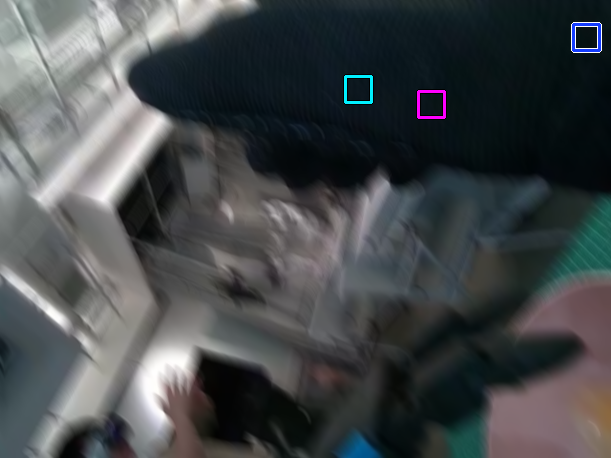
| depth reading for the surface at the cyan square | 8.8cm. |
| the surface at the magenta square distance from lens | 8.5cm. |
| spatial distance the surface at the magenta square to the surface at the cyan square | 1.7cm. |
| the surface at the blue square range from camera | 6.9cm. |
